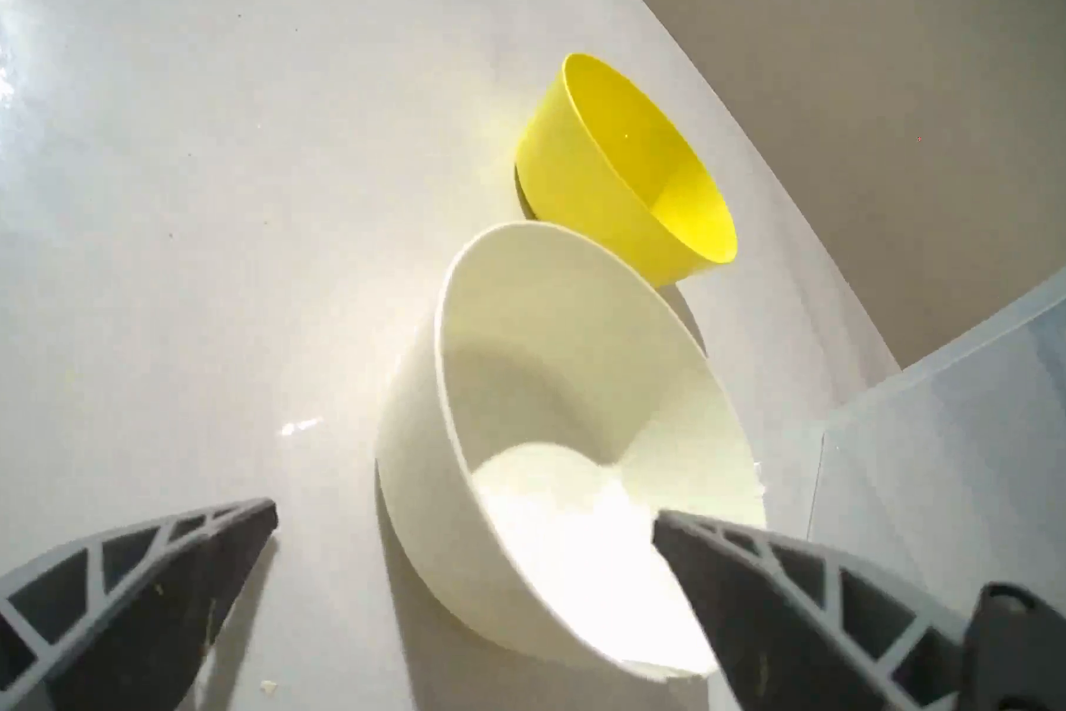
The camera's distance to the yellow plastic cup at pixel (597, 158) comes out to 21.4cm.
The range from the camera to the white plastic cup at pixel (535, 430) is 18.2cm.
